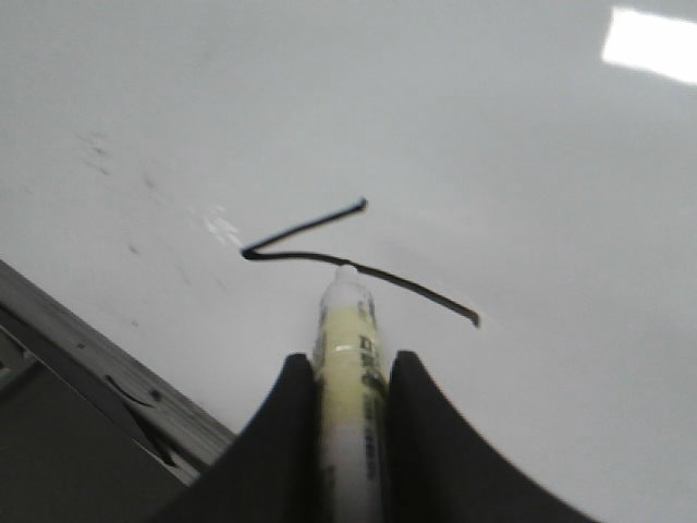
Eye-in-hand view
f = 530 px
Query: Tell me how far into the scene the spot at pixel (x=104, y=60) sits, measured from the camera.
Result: Approx. 287 mm.
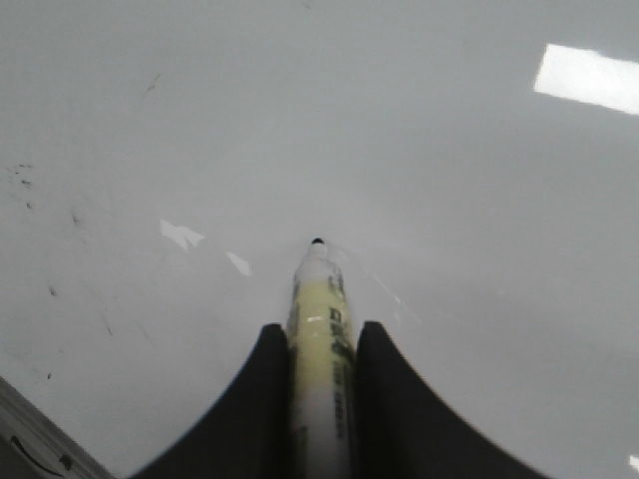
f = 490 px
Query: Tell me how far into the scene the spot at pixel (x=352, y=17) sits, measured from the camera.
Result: Approx. 188 mm.
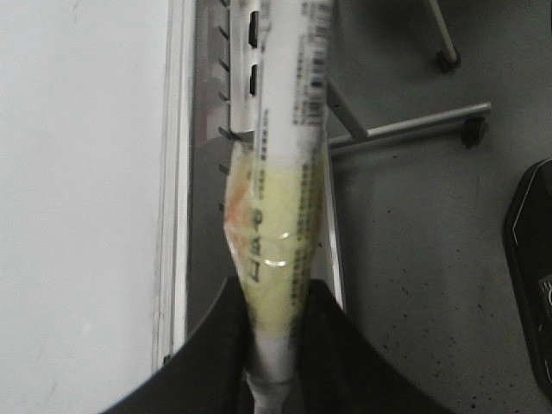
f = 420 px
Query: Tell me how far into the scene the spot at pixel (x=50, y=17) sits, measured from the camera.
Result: Approx. 279 mm.
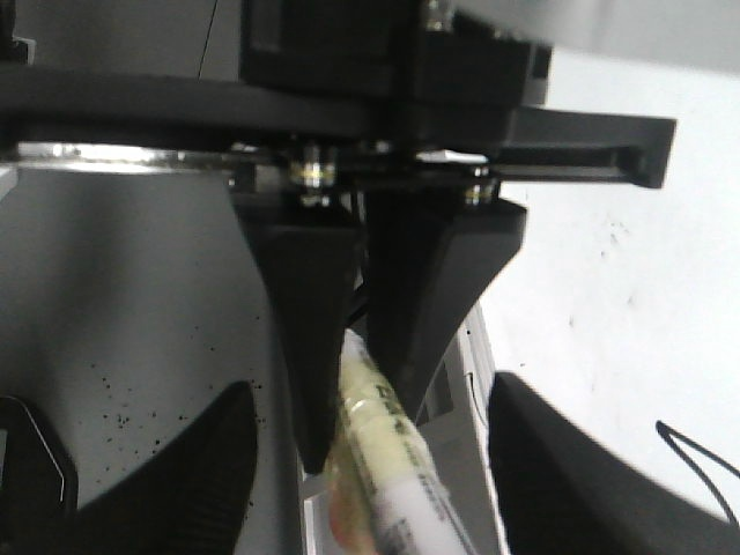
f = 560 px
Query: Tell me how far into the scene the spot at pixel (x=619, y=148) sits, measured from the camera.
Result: Approx. 136 mm.
